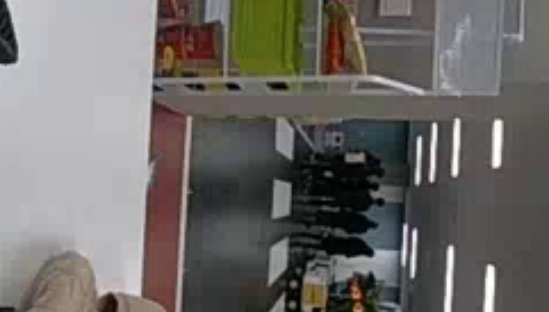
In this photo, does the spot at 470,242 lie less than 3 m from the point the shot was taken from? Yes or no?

no

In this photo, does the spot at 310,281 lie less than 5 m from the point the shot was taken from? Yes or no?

no

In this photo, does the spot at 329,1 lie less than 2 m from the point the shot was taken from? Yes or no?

yes

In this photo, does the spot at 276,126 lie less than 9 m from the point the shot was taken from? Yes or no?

yes

